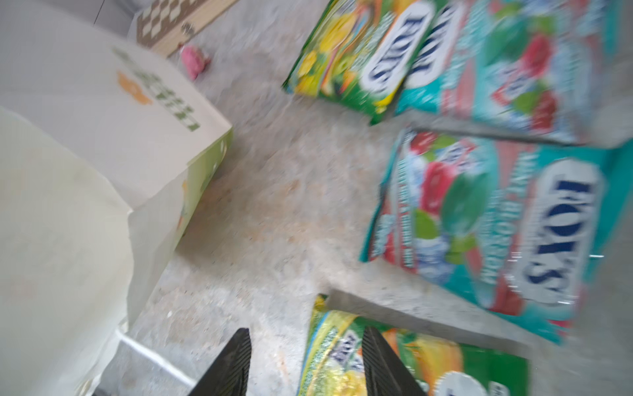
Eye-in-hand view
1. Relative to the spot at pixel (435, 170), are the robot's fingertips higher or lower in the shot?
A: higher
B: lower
B: lower
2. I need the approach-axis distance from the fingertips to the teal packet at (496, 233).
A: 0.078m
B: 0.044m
A: 0.078m
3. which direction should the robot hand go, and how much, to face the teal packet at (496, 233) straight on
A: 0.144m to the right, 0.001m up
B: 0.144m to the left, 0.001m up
A: 0.144m to the right, 0.001m up
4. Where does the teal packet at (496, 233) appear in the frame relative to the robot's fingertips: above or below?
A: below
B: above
B: above
